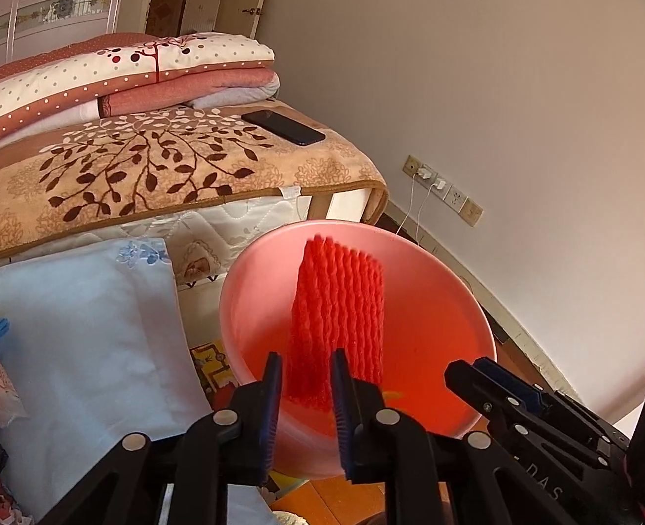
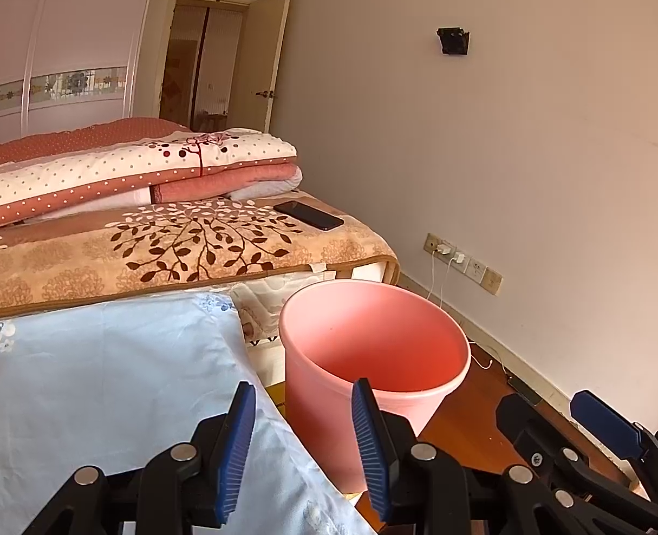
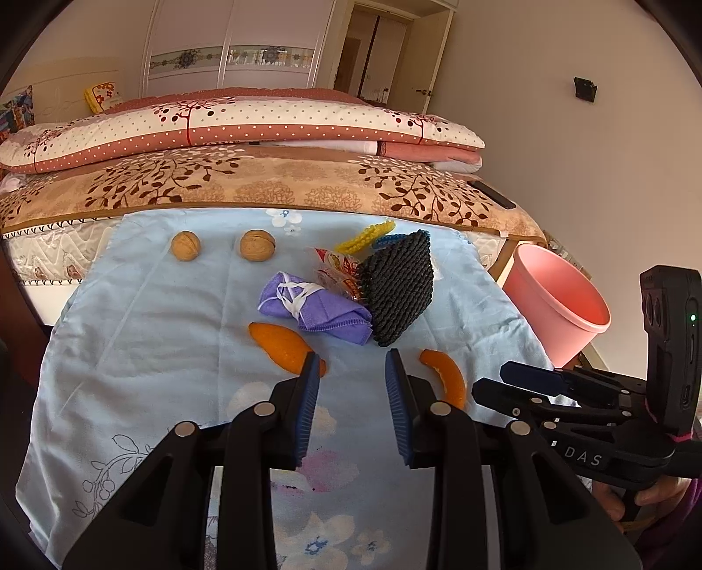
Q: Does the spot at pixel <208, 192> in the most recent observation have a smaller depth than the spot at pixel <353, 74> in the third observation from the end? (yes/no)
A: yes
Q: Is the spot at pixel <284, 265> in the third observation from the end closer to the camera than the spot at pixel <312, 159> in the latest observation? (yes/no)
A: yes
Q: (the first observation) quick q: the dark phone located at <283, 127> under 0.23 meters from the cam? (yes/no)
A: no
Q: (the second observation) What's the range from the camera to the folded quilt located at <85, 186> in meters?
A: 0.527 meters
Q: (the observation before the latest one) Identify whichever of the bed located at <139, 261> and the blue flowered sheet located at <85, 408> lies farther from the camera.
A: the bed
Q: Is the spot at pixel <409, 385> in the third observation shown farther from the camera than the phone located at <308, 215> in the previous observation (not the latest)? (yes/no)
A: no
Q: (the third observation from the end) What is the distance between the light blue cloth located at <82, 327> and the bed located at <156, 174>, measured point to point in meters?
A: 0.233 meters
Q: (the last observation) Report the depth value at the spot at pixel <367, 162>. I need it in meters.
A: 0.592 meters
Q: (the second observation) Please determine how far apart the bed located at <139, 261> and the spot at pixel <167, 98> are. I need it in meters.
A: 3.299 meters
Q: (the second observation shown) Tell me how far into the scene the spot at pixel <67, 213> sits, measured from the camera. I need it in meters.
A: 0.540 meters
